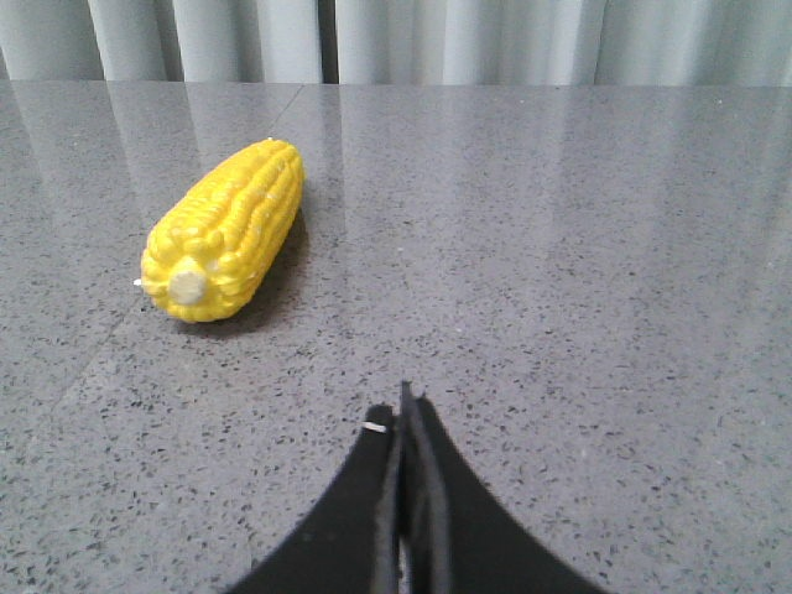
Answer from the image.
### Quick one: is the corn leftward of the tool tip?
yes

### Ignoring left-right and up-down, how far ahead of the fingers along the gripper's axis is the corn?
Around 13.0 cm forward.

